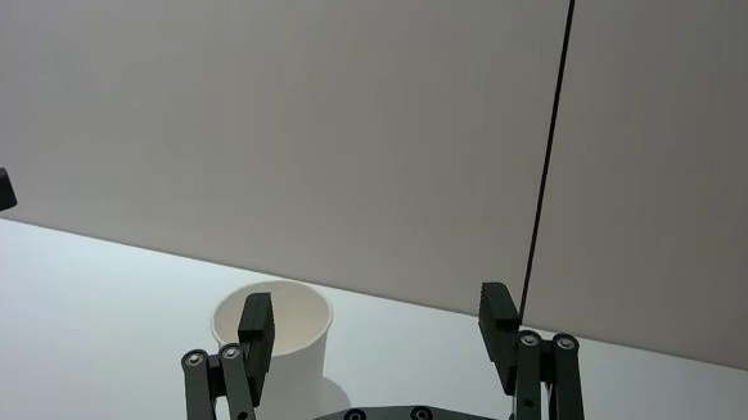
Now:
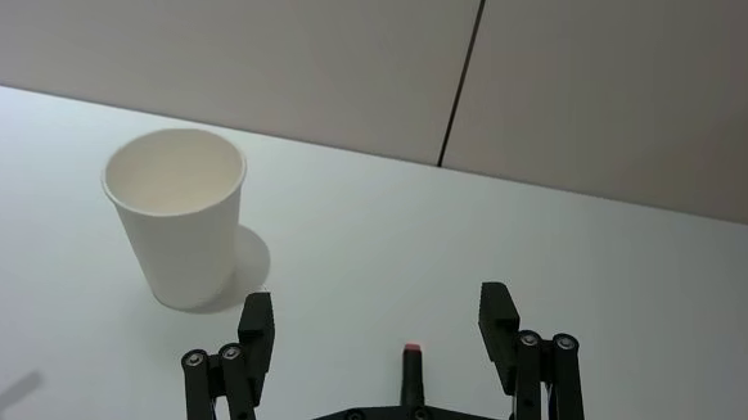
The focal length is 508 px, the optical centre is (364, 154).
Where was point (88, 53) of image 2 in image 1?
[205, 216]
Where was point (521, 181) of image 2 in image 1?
[609, 342]
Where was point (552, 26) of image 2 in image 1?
[616, 185]
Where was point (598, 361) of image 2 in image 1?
out of view
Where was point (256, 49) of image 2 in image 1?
[345, 211]
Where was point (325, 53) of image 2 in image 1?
[406, 214]
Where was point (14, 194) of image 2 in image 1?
[133, 339]
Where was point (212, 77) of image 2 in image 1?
[307, 237]
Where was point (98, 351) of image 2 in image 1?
out of view
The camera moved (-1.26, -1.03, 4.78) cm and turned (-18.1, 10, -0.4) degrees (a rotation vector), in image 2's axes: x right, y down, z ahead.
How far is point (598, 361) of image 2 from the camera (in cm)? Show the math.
Match in image 1: out of view, so can't triangulate
Depth by eye: about 39.5 cm
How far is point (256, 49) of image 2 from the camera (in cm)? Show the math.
Match in image 1: (345, 211)
Lens distortion: small
Without the rotation = (345, 211) rotated by (18.1, -10, 0.4) degrees = (253, 47)
Parallax in x = 253 - 256 = -3 px, too small to triangulate
Depth by eye: about 48.9 cm
